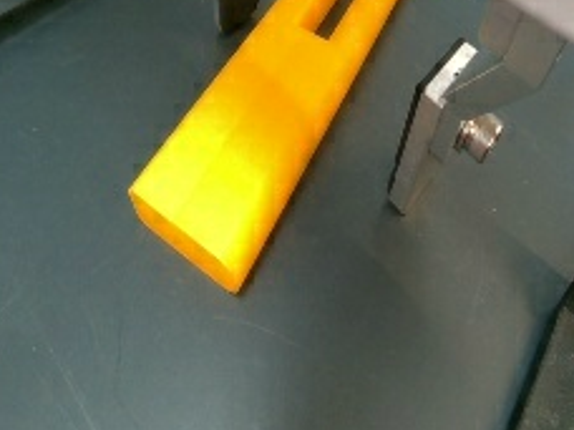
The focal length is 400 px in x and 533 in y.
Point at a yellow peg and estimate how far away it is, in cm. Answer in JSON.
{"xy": [217, 189], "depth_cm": 11.4}
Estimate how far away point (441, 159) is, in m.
0.113
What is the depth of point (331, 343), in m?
0.109
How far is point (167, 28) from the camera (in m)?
0.172
